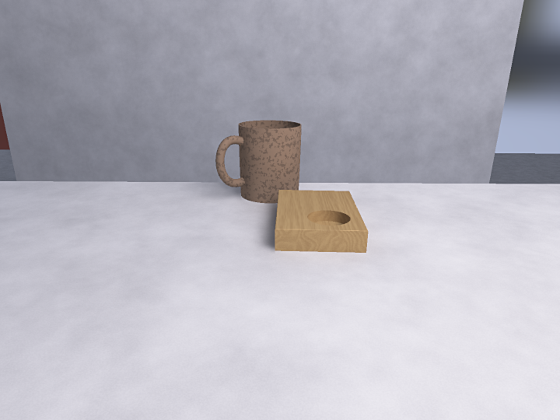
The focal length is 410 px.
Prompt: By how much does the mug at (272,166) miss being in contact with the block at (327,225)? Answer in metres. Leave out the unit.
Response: 0.013

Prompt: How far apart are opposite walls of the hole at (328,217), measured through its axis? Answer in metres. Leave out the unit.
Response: 0.040

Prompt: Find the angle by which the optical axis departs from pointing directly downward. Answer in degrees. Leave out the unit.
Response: 71

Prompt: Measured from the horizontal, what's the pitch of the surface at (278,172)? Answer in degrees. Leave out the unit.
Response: 89

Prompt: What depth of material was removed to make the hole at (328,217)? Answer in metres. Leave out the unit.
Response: 0.011

